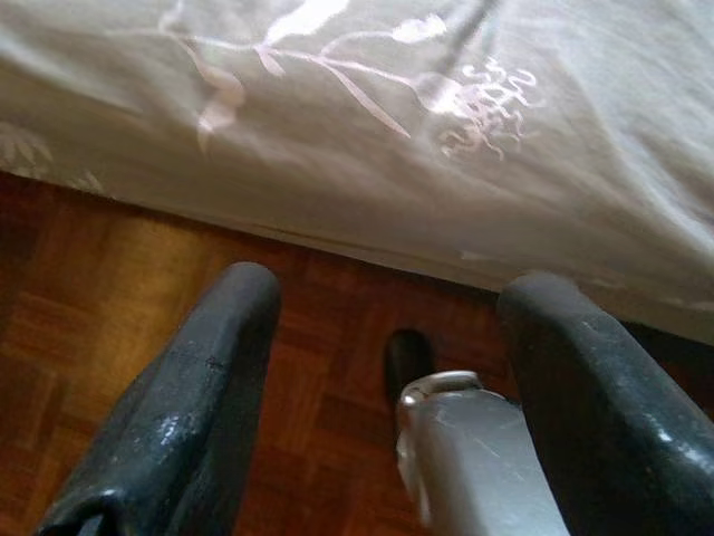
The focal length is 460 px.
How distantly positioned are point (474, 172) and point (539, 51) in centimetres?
7.6

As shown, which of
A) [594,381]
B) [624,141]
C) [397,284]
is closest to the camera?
[594,381]

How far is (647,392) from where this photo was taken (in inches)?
2.38

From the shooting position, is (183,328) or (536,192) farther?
(536,192)

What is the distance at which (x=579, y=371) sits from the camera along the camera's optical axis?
0.069 m

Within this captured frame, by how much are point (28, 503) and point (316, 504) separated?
45.8 centimetres

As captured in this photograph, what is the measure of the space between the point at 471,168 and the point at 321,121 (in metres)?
0.093

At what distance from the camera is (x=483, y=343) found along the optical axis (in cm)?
66.7

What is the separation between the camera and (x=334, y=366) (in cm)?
68.1

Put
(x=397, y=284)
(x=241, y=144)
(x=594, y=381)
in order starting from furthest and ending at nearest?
(x=397, y=284) → (x=241, y=144) → (x=594, y=381)

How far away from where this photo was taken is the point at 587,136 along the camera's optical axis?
0.810ft

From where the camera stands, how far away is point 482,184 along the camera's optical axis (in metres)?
0.264

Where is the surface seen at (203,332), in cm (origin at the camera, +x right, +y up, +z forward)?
(-2.4, -1.0, 7.0)

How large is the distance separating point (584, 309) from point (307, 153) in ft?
0.749

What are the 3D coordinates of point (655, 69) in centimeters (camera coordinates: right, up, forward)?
(16.4, 11.1, 24.4)

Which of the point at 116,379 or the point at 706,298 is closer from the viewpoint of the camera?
the point at 706,298

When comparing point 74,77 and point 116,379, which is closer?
point 74,77

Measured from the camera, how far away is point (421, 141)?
26.1 cm

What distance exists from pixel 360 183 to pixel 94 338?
0.614m

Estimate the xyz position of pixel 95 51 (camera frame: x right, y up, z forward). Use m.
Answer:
(-0.163, 0.136, 0.277)

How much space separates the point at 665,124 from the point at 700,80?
0.099 feet

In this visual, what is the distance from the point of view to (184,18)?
26.9 cm

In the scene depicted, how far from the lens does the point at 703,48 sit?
24.2 cm
